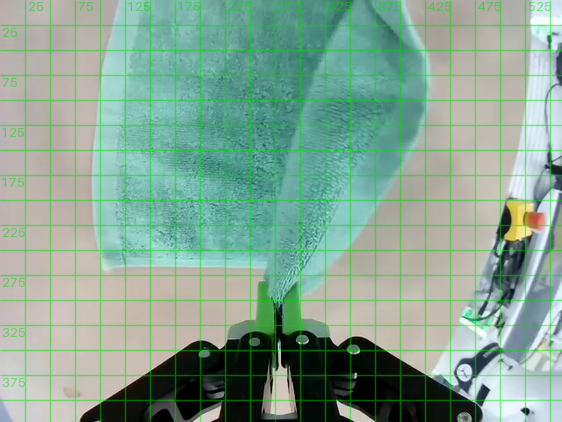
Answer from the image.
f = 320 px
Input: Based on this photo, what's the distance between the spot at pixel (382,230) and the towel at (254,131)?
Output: 6.1 inches.
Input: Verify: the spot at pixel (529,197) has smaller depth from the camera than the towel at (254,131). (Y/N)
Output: N.
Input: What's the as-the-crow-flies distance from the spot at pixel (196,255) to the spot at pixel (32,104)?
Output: 6.7 inches.
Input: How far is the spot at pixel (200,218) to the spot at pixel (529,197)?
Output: 30.5 inches.
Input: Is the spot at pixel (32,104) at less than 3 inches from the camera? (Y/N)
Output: N.
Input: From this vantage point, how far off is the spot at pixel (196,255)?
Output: 9.4 inches.
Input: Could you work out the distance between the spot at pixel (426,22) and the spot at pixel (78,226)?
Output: 13.6 inches.
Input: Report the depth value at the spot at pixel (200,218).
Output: 9.1 inches.
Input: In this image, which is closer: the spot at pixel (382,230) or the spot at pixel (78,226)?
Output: The spot at pixel (78,226).
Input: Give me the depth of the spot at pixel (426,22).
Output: 9.4 inches.
